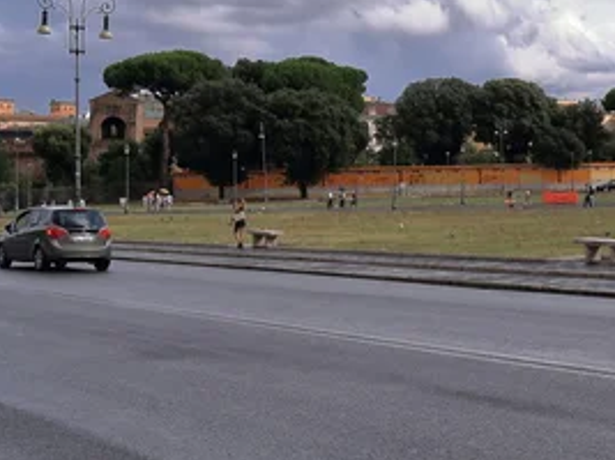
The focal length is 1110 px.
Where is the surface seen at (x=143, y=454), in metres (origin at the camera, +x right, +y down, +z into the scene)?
(-0.96, 1.32, 6.82)

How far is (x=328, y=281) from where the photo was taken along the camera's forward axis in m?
21.7

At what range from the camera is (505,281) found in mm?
19887

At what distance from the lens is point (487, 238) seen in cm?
3490

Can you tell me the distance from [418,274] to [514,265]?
2.75m

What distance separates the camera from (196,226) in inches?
2044

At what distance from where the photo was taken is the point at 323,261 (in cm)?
2742

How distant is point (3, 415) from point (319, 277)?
15.2 metres

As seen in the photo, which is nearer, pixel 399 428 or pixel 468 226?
pixel 399 428

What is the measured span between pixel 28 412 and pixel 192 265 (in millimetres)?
19706

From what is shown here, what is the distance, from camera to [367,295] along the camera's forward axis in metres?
18.1

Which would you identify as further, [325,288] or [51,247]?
[51,247]

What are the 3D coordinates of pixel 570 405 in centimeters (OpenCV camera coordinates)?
(188, 126, 789)

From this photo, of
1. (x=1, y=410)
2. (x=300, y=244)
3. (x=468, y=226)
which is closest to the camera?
(x=1, y=410)

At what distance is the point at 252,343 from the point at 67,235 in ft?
51.0

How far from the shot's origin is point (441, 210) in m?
64.2

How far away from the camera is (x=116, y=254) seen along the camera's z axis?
34.0 meters

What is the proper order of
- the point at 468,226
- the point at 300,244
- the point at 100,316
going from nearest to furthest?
1. the point at 100,316
2. the point at 300,244
3. the point at 468,226

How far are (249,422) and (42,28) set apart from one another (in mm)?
33046

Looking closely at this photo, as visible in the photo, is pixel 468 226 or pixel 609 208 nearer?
pixel 468 226

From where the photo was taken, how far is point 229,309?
15633 mm

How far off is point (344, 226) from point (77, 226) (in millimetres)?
22133

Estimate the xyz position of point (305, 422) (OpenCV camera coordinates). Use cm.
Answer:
(-1, 128, 755)
